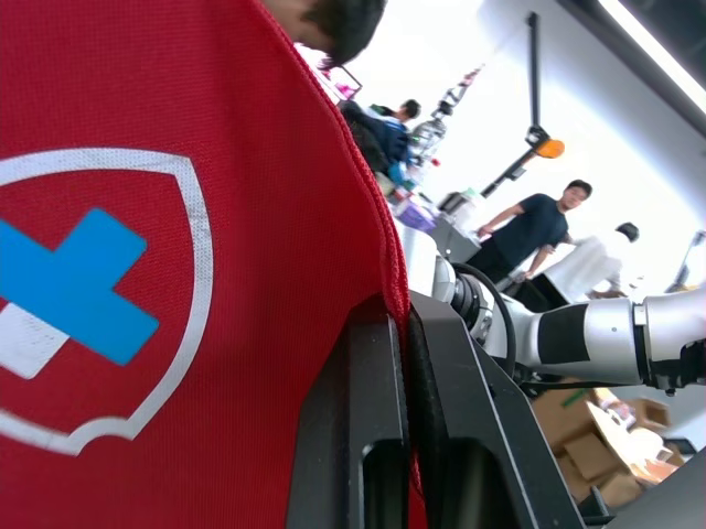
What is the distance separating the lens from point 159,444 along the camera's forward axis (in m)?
0.126

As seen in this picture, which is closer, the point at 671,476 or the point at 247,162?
the point at 247,162

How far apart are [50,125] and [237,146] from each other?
4.5cm

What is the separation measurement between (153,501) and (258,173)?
106mm

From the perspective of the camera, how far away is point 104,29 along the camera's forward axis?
0.094 meters

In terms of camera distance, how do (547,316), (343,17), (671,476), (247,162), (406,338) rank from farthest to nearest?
1. (343,17)
2. (547,316)
3. (671,476)
4. (247,162)
5. (406,338)

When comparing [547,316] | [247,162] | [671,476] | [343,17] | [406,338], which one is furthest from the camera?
[343,17]

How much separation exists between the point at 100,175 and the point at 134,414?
69 millimetres

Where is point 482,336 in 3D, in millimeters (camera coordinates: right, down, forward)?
(104, 58, 354)

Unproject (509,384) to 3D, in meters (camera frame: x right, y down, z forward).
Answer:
(0.025, 0.019, 0.070)

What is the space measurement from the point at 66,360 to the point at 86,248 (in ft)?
0.116

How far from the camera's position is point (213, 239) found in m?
0.110

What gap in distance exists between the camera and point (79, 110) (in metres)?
0.100

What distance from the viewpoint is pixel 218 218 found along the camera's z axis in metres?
0.108

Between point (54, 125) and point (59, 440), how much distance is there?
3.70 inches

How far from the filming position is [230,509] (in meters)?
0.128

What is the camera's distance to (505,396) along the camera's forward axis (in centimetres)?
6.7

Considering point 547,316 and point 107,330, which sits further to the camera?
point 547,316

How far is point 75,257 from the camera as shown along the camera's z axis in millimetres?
112

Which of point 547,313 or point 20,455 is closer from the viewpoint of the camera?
point 20,455

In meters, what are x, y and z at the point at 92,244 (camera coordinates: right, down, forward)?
(-0.068, -0.006, 0.111)

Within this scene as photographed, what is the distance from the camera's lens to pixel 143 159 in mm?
105

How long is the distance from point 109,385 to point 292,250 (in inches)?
2.71
